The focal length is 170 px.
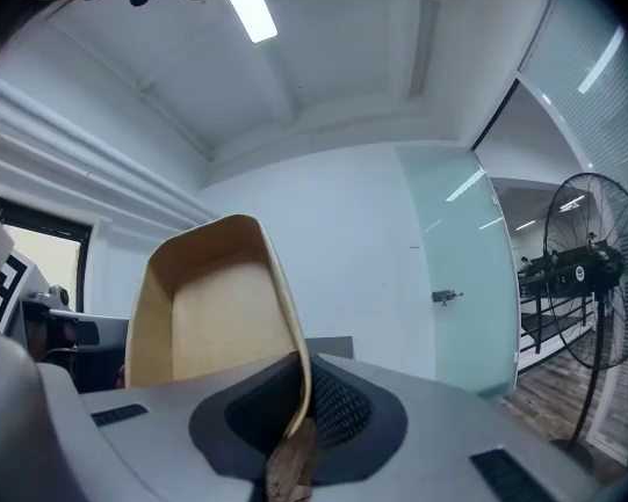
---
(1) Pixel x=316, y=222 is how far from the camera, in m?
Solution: Its depth is about 1.71m.
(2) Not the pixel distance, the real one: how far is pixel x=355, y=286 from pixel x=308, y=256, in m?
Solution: That's roughly 0.52m.
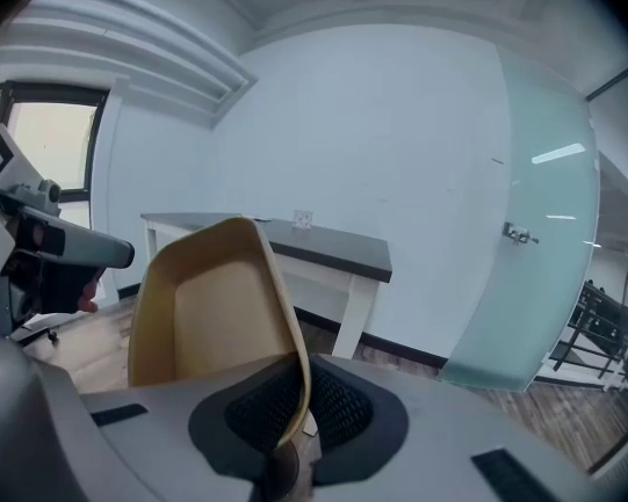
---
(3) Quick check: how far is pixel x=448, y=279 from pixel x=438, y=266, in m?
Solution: About 0.12m.
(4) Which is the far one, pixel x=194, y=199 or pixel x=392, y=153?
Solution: My answer is pixel x=194, y=199.
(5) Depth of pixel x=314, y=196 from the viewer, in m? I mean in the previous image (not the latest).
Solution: It's roughly 1.78m from the lens.
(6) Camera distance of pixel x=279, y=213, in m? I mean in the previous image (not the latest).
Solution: I'd estimate 1.81m.
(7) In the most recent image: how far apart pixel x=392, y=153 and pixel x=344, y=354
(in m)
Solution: 1.21m or so.
